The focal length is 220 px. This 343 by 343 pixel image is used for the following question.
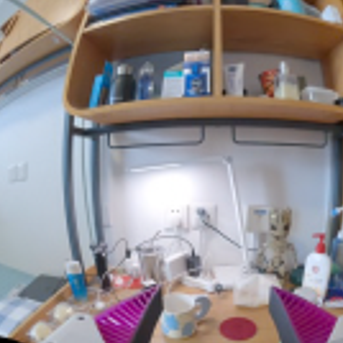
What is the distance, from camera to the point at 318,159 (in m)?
0.675

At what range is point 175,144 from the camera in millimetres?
760

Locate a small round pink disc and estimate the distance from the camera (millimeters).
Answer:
(236, 326), 416 millimeters

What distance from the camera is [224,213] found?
74.2 cm

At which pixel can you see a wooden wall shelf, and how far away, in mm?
(218,106), 512 mm

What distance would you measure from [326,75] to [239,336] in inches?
34.22

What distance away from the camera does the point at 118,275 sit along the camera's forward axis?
2.385 feet

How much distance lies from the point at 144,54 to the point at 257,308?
90.0cm

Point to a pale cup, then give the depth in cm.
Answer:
[185, 315], 39.0 cm

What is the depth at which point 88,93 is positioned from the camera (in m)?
0.623

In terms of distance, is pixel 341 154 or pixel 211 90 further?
pixel 341 154

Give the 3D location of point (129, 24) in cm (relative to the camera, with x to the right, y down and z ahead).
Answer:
(-14.0, -41.5, 51.5)

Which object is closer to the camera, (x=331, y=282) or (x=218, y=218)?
(x=331, y=282)

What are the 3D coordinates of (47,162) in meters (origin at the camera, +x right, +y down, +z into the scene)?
(-0.593, -0.061, 0.935)

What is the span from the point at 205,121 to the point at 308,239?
561mm

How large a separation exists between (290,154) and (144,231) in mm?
591

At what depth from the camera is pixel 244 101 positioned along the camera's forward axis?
0.463m

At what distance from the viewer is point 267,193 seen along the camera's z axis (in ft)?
2.339

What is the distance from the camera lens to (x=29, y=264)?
100.4 centimetres
